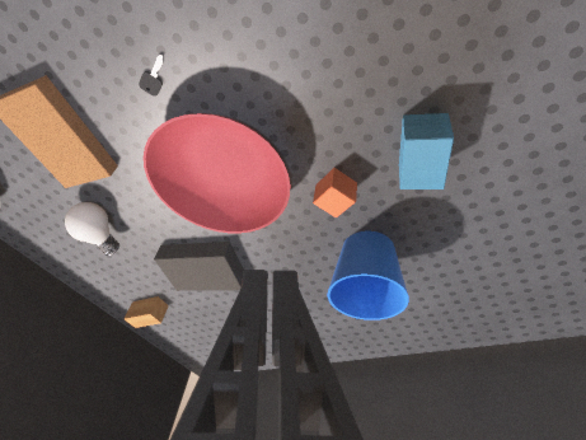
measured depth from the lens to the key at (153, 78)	38.7 cm
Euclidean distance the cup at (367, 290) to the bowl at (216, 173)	24.2 cm
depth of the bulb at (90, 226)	50.6 cm
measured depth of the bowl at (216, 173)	46.2 cm
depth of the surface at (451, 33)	32.8 cm
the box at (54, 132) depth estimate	43.1 cm
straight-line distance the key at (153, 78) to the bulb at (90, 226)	22.9 cm
